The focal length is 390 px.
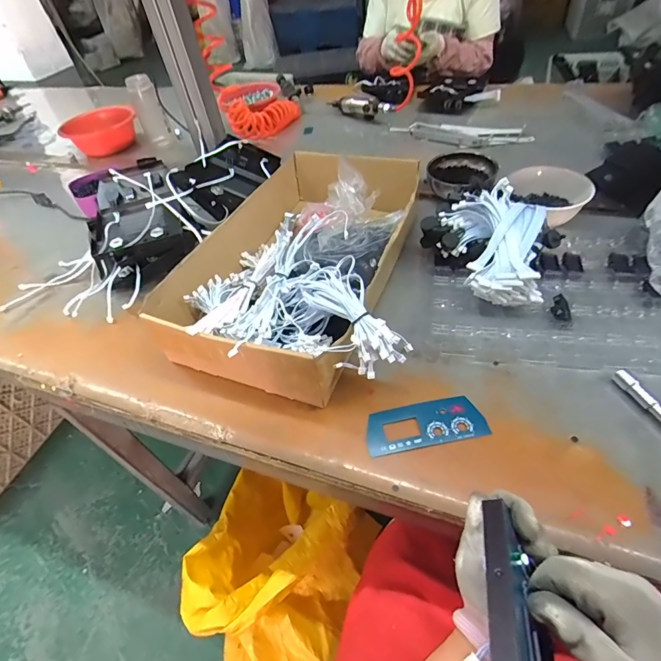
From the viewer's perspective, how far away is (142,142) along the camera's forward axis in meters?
1.252

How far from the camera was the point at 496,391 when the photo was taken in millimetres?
502

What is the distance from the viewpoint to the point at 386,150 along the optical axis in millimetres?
1158

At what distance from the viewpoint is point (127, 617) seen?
1032mm

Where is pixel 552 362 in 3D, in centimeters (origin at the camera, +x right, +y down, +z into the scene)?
(28.9, 4.3, 51.2)

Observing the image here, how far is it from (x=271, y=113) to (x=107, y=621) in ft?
4.834

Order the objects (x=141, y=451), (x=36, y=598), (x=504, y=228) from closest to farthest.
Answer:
(x=504, y=228) < (x=141, y=451) < (x=36, y=598)

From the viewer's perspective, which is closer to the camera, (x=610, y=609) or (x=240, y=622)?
(x=610, y=609)

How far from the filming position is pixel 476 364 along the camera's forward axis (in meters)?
0.532

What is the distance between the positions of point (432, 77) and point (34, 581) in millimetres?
2062

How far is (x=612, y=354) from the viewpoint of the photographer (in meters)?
0.506

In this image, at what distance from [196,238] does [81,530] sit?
1077 millimetres

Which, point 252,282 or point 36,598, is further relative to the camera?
point 36,598

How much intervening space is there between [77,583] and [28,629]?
0.144 m

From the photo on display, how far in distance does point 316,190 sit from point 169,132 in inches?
24.15

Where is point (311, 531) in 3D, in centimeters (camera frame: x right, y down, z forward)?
(-3.4, 35.5, 67.8)

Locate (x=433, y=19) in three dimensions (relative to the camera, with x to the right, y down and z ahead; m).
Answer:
(0.377, -1.135, 1.488)

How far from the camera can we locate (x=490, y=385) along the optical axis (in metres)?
0.509

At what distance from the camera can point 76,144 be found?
1.197 m

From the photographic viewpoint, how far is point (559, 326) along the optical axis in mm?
539

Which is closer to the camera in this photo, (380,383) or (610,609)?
(610,609)

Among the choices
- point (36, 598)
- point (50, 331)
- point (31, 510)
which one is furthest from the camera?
point (31, 510)

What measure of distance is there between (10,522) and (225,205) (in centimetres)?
128.4
